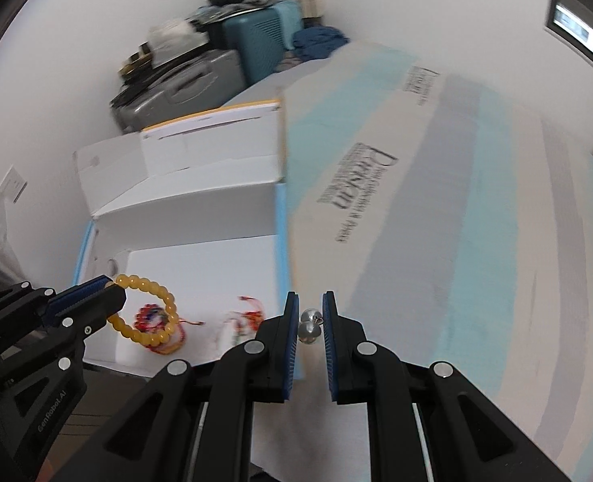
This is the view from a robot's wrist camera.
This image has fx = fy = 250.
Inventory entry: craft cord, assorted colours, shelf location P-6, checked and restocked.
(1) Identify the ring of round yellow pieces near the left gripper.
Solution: It is a bracelet made of yellow beads.
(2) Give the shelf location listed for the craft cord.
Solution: Shelf P-6
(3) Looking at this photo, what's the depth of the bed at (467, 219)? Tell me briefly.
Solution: Along the camera's viewing axis, the bed at (467, 219) is 39.9 centimeters out.
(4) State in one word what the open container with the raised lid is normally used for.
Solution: Storage
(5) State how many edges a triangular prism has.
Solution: A triangular prism has nine edges.
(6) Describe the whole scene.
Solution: Black gripper jaws reach over a surface covered with striped fabric in pale blue, grey and cream. An open white box on the left holds some colourful stringed items, and a yellow bead bracelet hangs above it. Luggage and some cloth items are piled against the white wall at the back.
